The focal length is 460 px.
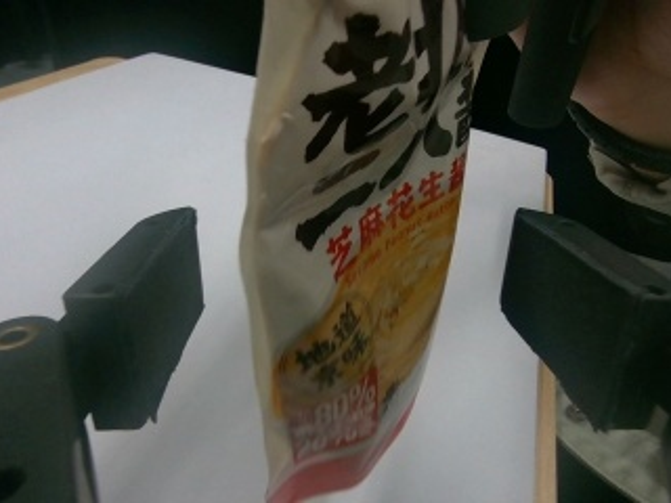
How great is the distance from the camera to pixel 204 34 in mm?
1233

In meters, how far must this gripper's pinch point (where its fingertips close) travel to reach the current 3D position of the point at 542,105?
0.138

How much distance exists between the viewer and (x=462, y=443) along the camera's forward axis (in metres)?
0.211

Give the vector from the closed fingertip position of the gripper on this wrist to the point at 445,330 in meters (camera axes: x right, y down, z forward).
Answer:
(0.057, 0.044, 0.154)

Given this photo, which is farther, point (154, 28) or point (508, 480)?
point (154, 28)

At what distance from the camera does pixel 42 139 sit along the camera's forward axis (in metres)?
0.383

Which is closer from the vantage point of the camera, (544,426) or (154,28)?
(544,426)

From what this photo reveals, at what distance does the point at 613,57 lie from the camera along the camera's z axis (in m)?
0.197

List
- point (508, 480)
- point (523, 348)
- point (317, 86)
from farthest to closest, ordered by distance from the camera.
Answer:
point (523, 348)
point (508, 480)
point (317, 86)

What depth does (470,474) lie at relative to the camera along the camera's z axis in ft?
0.655

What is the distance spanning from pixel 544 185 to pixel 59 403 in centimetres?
45.0

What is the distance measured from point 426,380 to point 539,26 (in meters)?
0.170

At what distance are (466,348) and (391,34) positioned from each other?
0.214m

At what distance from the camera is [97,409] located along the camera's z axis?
0.248 feet

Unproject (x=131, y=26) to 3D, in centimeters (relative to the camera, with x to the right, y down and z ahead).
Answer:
(-57.8, -63.7, 126.1)

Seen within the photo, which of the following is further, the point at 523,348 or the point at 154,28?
the point at 154,28

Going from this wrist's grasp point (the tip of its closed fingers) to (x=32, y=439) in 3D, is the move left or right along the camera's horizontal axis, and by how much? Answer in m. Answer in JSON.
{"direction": "left", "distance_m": 0.041}

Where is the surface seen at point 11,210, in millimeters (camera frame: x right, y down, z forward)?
(-221, -28, 302)

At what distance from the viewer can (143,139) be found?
403 millimetres

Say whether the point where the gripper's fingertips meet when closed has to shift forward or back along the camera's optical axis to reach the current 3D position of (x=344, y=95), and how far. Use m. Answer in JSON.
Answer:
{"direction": "back", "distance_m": 0.038}

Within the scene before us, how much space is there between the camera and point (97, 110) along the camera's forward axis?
44.0cm

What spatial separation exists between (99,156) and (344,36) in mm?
365

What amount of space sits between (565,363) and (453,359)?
0.161 meters

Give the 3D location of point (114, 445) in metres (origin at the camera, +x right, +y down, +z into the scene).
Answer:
(-0.093, 0.082, 0.188)

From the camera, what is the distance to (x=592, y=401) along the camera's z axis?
8.6 centimetres

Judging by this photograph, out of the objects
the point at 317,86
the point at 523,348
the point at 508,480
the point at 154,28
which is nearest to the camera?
the point at 317,86

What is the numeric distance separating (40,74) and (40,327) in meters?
2.656
